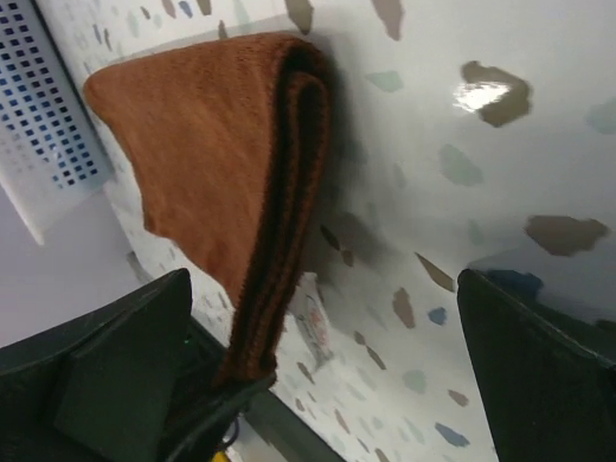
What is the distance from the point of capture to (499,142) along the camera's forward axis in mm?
115

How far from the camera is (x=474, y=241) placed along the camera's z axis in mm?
138

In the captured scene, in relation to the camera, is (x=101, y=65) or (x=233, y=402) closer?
(x=233, y=402)

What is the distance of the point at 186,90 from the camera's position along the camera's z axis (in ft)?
0.705

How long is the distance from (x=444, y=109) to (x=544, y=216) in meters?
0.038

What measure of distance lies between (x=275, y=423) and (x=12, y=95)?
1.377 feet

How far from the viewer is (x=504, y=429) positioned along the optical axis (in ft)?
0.366

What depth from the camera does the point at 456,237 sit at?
14.4cm

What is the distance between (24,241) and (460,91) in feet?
2.520

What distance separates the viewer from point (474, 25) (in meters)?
0.106

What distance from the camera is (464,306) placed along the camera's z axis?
0.144 m

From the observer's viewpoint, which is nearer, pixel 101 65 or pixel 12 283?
pixel 101 65

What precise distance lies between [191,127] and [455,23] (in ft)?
0.499

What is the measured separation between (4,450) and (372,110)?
124 mm

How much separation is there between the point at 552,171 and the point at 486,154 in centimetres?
1.8

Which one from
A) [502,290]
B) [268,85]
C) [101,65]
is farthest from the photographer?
[101,65]

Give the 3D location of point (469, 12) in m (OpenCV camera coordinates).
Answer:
(0.038, -0.051, 0.105)

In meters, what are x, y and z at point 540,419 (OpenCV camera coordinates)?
(0.047, 0.038, 0.092)

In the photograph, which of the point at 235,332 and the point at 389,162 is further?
the point at 235,332

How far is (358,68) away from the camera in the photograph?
0.144 metres

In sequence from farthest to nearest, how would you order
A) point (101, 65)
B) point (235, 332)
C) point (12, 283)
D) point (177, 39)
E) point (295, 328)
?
point (12, 283)
point (101, 65)
point (295, 328)
point (177, 39)
point (235, 332)

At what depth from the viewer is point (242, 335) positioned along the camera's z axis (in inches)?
6.87

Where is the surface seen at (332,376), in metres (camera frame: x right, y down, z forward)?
(0.015, 0.090, 0.289)
